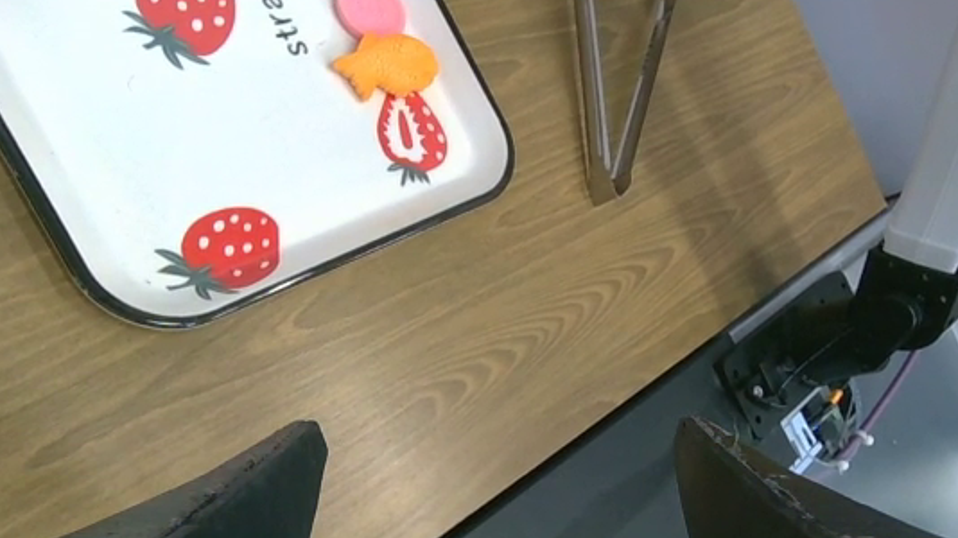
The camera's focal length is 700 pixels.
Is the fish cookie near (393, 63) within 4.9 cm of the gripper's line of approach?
no
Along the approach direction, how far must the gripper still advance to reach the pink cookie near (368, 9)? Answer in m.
approximately 0.351 m
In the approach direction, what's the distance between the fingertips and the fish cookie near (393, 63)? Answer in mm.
approximately 316 mm
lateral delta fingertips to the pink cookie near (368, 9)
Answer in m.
0.080 m to the left
